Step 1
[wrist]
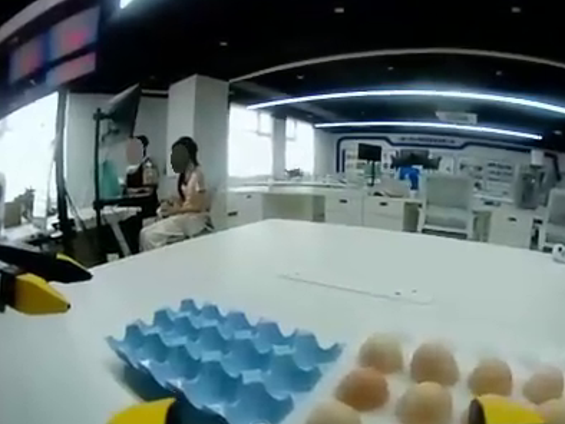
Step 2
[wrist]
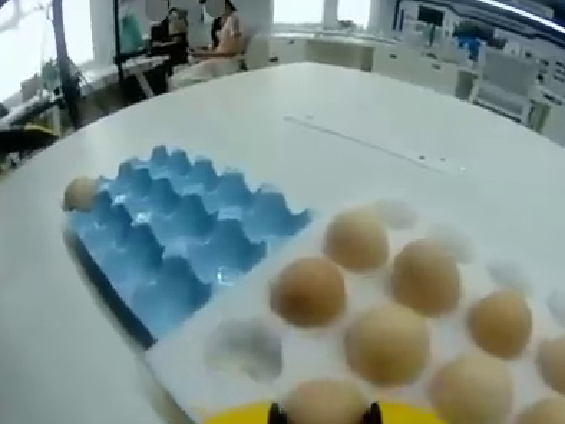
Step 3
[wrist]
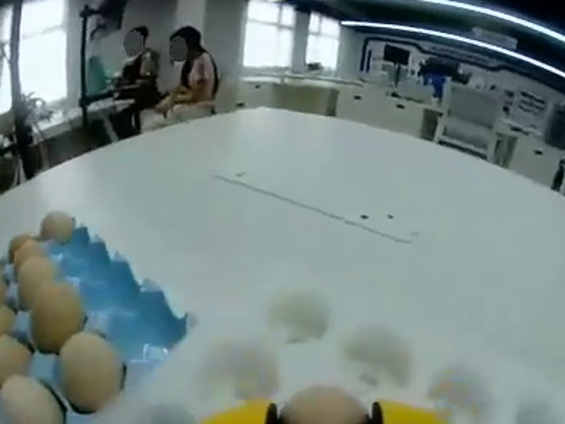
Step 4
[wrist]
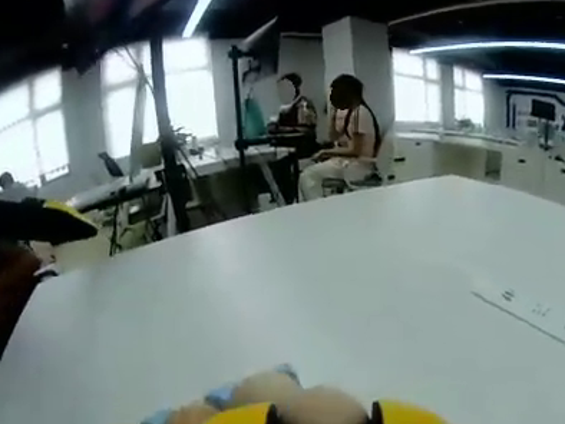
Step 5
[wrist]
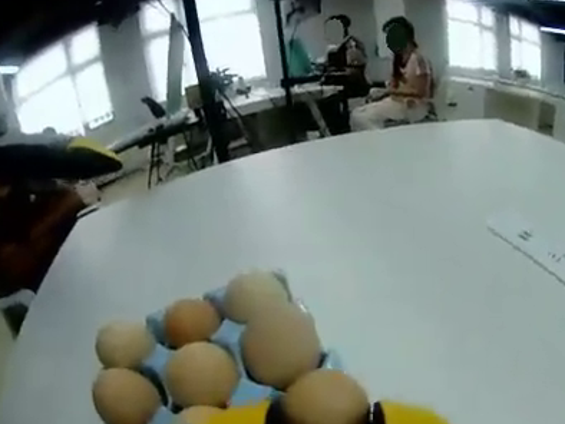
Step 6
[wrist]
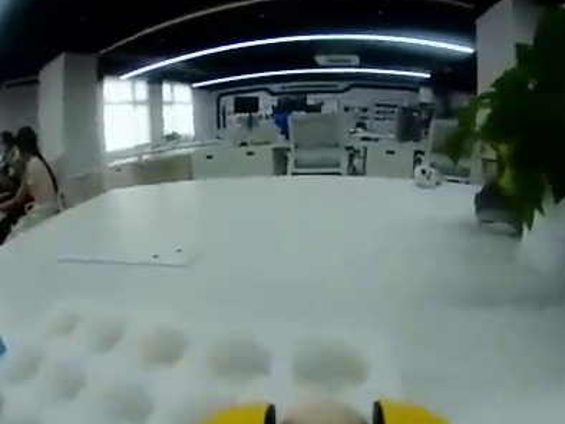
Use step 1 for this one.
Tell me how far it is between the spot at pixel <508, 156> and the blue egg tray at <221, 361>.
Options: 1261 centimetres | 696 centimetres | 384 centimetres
696 centimetres

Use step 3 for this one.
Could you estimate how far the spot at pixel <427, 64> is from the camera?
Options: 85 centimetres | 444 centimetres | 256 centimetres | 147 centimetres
444 centimetres

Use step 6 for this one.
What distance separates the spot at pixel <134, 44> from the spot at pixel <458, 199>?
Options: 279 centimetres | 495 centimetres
495 centimetres

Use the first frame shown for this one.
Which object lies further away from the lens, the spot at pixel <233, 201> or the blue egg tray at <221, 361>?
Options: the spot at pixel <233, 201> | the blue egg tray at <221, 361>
the spot at pixel <233, 201>

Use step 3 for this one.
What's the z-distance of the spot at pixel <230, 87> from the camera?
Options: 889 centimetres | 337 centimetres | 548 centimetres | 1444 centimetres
337 centimetres

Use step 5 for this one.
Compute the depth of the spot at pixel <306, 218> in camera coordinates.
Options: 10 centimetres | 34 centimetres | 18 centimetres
34 centimetres

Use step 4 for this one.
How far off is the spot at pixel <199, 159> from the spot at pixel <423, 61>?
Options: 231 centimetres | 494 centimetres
494 centimetres

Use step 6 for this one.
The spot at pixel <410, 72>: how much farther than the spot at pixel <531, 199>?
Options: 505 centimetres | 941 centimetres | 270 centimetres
505 centimetres

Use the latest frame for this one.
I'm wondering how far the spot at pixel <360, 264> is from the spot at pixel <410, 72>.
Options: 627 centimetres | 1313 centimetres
627 centimetres

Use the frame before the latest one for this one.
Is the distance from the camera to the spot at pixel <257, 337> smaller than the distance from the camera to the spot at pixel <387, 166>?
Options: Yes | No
Yes

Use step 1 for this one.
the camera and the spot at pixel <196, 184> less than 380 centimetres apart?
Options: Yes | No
Yes

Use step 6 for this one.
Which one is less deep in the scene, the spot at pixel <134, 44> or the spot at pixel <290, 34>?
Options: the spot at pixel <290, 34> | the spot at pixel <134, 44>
the spot at pixel <134, 44>

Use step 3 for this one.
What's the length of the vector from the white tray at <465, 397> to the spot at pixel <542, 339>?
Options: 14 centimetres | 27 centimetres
14 centimetres

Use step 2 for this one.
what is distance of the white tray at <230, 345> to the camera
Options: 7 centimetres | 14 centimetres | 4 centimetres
14 centimetres

